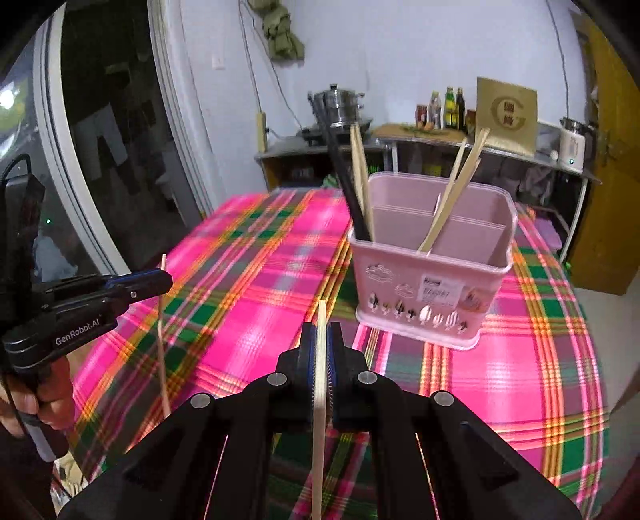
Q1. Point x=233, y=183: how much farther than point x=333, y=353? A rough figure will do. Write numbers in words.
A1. one hundred eight centimetres

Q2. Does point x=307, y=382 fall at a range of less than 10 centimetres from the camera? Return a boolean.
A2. true

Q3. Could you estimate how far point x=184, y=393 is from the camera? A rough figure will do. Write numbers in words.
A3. twenty-three centimetres

